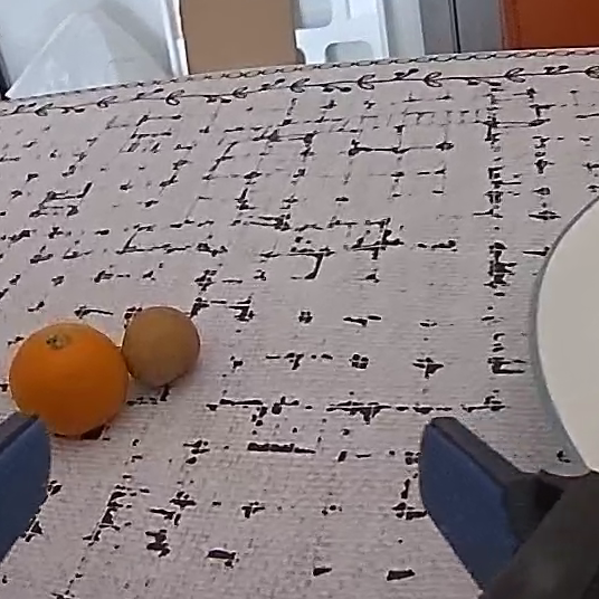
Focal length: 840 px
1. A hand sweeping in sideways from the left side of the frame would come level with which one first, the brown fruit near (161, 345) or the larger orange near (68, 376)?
the larger orange
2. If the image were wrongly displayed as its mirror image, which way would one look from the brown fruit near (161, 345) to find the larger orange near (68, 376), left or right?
right
